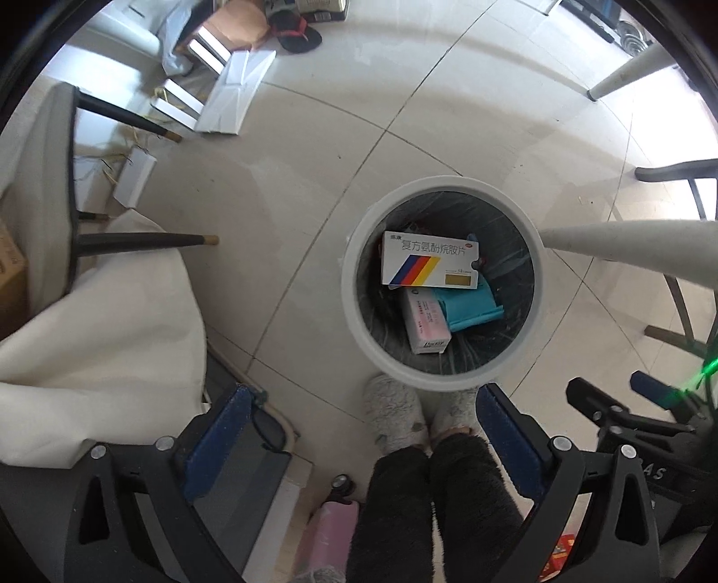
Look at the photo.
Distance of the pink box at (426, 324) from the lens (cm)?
It's about 34.2 cm away.
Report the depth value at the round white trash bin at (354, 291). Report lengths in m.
Roughly 0.302 m.
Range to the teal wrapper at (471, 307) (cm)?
Close to 35.3 cm.
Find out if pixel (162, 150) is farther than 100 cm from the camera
No.
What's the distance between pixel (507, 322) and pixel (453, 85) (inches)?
Best guess: 22.7 in.
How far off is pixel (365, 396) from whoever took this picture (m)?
Looks like 0.581 m.
